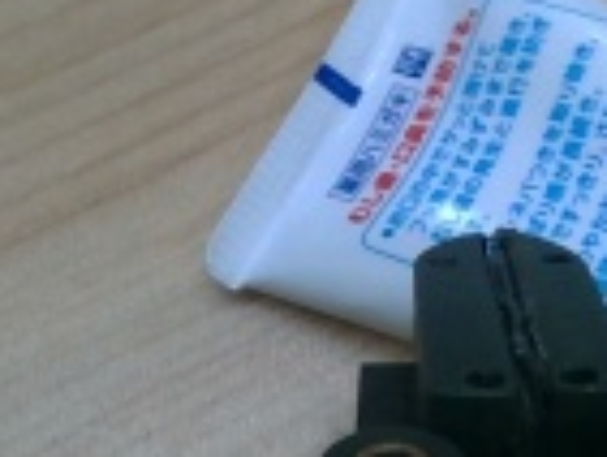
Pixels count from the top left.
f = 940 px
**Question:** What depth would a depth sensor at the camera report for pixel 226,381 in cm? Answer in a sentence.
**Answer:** Along the camera's viewing axis, pixel 226,381 is 12.1 cm out.

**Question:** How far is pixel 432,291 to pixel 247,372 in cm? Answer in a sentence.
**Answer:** The real-world distance between pixel 432,291 and pixel 247,372 is approximately 3.9 cm.

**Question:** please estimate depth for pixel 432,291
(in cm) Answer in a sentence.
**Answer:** The camera sees pixel 432,291 at a depth of 9.0 cm.

